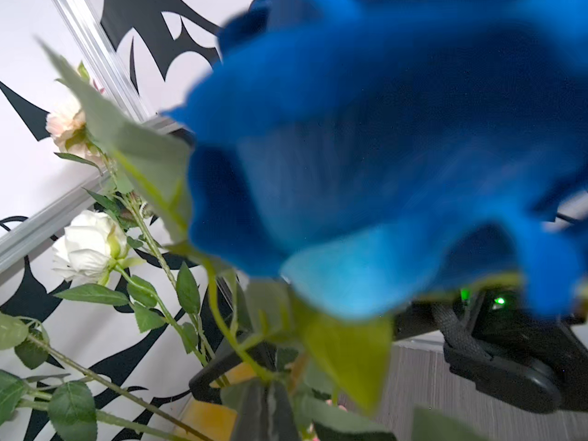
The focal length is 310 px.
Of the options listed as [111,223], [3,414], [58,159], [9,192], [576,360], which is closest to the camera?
[576,360]

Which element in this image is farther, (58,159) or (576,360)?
(58,159)

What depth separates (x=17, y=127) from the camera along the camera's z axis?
38.8cm

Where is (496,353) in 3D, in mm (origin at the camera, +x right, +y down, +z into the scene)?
(117, 73, 196)

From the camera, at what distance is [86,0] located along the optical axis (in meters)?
0.449

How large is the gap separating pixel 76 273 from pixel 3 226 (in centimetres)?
19.5

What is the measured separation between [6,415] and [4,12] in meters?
0.475

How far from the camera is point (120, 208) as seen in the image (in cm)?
33.4

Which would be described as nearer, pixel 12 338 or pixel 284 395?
pixel 284 395

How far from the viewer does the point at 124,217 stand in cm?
32.9

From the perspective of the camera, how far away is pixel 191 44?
0.434 m

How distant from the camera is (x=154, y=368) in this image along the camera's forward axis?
55.8cm

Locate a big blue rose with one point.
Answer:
(406,150)

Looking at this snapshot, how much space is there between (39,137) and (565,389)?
59.6 centimetres

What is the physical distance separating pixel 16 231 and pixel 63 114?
0.185 meters

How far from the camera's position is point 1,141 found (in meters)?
0.371

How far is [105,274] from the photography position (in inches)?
11.43

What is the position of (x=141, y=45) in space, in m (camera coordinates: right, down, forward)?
(-0.237, -0.255, 0.458)
